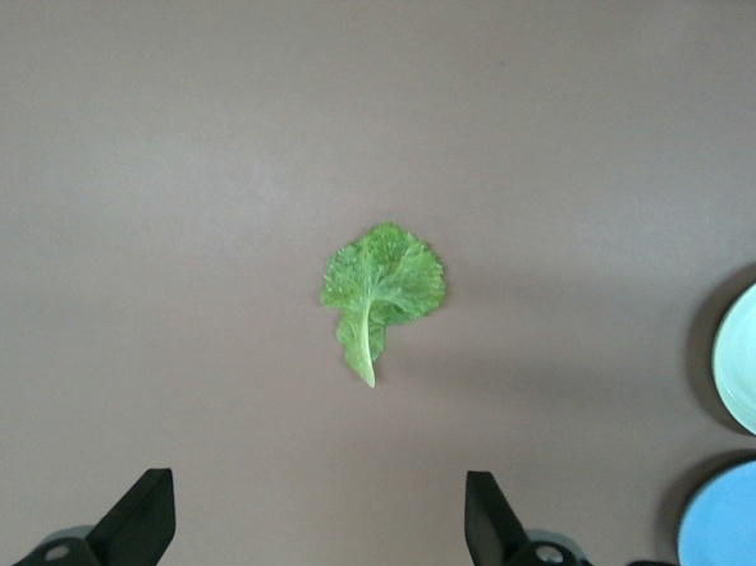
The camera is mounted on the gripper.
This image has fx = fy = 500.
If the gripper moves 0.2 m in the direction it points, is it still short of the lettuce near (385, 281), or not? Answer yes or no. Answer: yes
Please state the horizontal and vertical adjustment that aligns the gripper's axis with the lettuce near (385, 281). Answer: You'd move 47 mm right and 62 mm up.
